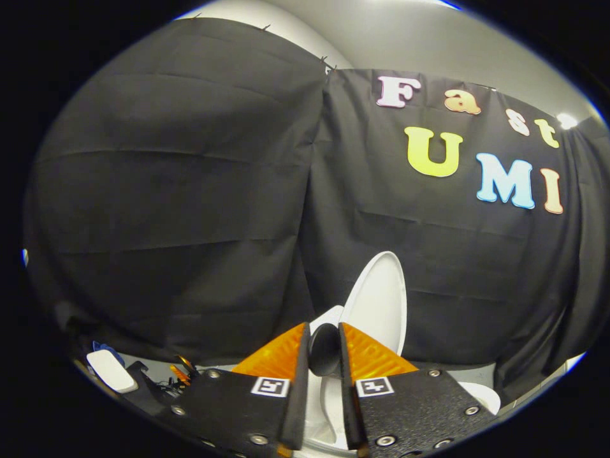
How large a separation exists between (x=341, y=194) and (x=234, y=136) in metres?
0.633

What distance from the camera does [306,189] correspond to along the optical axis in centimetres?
110.4

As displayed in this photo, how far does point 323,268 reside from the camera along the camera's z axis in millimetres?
1085

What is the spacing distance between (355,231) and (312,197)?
0.308m

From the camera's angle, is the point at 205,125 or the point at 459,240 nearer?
the point at 205,125

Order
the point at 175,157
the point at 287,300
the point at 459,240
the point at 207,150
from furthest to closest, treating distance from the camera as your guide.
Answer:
the point at 287,300, the point at 459,240, the point at 207,150, the point at 175,157

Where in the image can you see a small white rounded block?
(111,370)

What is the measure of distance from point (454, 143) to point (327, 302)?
4.214 feet

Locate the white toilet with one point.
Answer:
(324, 407)

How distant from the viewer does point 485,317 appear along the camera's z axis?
2.268ft

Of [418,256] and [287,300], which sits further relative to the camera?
[287,300]

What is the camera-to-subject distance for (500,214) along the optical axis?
724 millimetres

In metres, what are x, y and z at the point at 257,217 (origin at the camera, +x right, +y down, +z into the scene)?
(-0.209, -0.060, 0.906)

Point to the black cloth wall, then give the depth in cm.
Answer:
(183, 191), 65.4 cm

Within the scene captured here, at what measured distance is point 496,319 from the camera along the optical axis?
64.9 centimetres

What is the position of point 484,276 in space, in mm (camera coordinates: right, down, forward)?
(901, 270, 738)

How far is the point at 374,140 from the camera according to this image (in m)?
1.039

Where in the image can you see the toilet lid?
[380,298]

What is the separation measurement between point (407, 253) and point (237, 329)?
3.080ft

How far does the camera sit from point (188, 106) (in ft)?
1.847

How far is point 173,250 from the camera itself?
0.647 m
